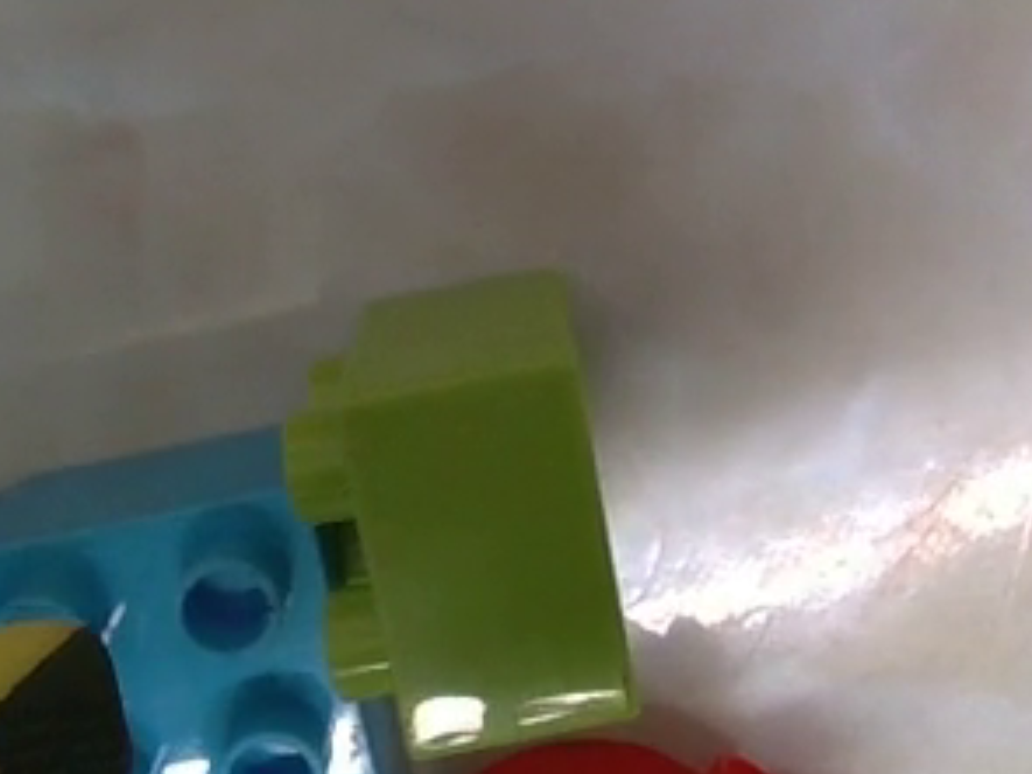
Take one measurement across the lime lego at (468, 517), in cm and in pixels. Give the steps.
True size ≈ 1.9 cm
Edge pixels: (355, 537), (600, 495)
Size in pixels = √((600 - 355)² + (537 - 495)²) = 249 px
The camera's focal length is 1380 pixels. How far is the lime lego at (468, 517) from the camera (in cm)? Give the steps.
Depth = focal length × true size / size in pixels = 1380 × 1.9 / 249 = 10.5 cm
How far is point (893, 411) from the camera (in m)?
0.143
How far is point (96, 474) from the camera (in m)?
0.132
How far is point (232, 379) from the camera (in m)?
0.136
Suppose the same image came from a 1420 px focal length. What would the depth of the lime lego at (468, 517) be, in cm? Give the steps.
Depth = focal length × true size / size in pixels = 1420 × 1.9 / 249 = 10.8 cm
